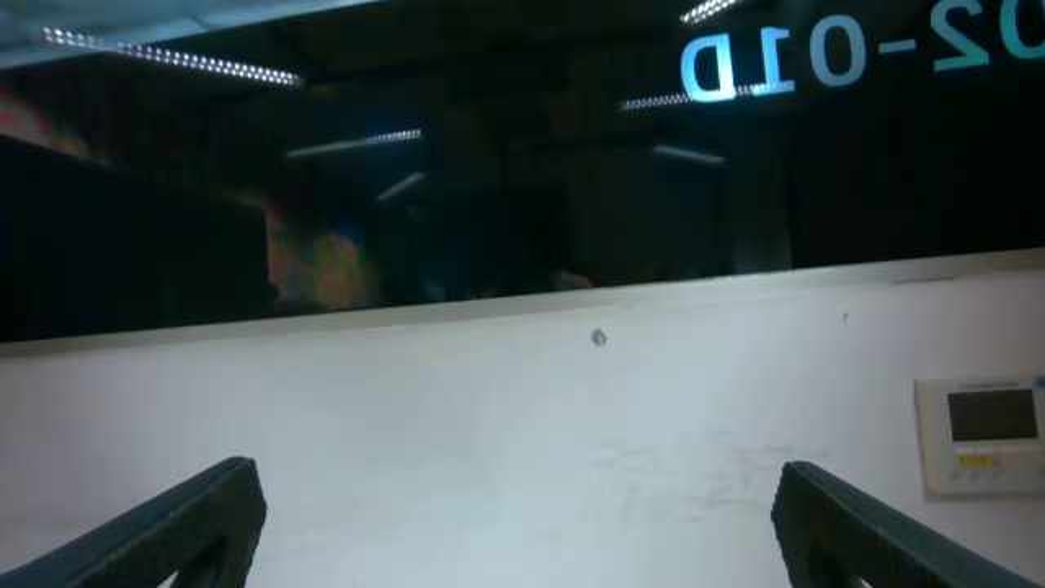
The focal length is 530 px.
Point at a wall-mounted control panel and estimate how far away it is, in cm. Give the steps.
Location: (985, 432)
Edges: (980, 379), (983, 494)
Apparent size = √((983 − 980)² + (494 − 379)²) = 115 px
Actual size ≈ 12.3 cm
Depth = focal length × actual size ÷ apparent size = 530 × 12.3 ÷ 115 = 56.7 cm
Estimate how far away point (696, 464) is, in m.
0.625
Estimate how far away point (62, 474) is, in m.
0.760
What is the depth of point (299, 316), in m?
0.739
